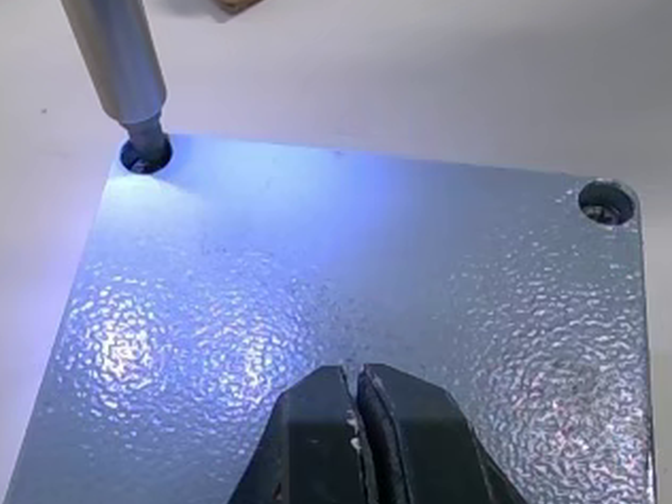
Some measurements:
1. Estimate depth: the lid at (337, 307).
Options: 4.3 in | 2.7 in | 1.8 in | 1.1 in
4.3 in
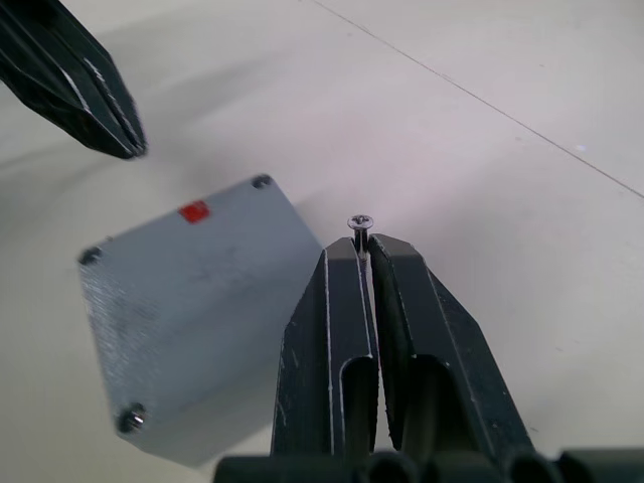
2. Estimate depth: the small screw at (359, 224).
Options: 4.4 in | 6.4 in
4.4 in
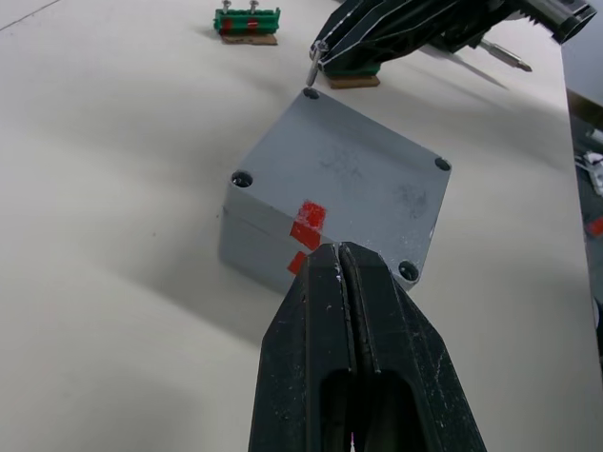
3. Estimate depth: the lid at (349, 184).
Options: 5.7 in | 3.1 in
5.7 in
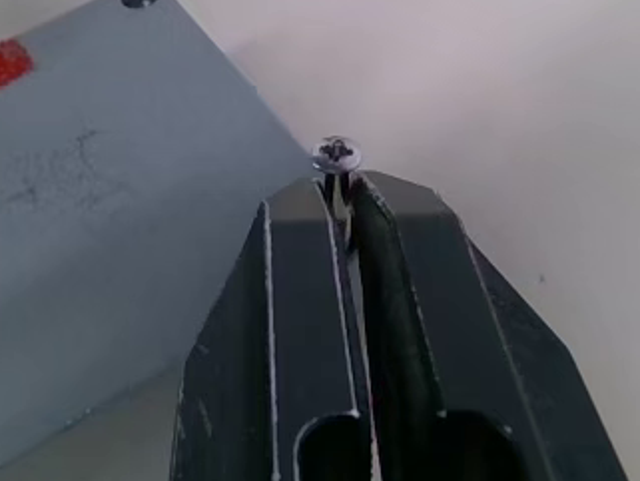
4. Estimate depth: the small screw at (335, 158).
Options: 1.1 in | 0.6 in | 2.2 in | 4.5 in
4.5 in
